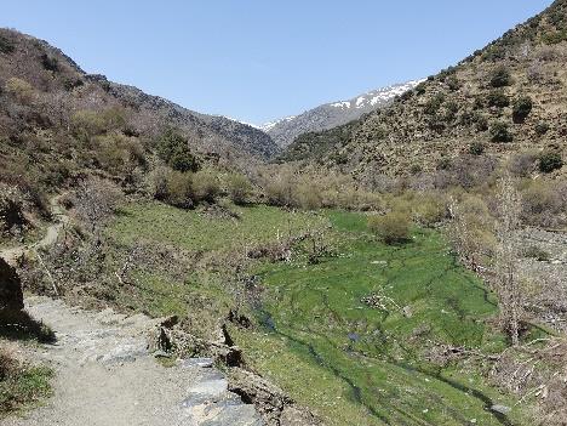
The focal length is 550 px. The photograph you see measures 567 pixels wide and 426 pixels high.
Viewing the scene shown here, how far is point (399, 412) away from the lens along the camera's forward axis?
1923 cm

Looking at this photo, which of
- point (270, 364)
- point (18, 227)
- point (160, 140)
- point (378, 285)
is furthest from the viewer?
point (160, 140)

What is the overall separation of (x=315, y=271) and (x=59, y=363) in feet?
84.7

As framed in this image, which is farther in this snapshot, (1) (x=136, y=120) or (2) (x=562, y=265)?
(1) (x=136, y=120)

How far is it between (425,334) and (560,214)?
3104 cm

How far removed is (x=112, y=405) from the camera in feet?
37.8

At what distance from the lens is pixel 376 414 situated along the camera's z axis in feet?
61.8

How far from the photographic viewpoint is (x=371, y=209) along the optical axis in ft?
202

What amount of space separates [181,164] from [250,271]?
24.1m

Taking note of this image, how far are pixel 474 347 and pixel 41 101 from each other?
51213mm

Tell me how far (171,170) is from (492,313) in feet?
124

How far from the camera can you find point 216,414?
11.3 m

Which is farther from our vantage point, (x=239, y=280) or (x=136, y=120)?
(x=136, y=120)

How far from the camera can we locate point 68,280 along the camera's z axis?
23.8 meters

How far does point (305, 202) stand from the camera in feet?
199

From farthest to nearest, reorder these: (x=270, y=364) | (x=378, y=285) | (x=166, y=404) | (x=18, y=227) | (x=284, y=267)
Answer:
1. (x=284, y=267)
2. (x=378, y=285)
3. (x=18, y=227)
4. (x=270, y=364)
5. (x=166, y=404)

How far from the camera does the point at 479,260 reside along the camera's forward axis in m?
36.1

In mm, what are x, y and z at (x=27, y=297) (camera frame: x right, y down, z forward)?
(-9714, 3213, 20757)

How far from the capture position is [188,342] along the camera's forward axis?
16.1m

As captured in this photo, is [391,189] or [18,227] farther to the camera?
[391,189]

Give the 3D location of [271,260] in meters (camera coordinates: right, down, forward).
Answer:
(-0.89, 3.56, 41.82)

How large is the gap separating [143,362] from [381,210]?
1891 inches

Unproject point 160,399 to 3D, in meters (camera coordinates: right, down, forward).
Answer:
(-2.67, 4.04, 12.00)
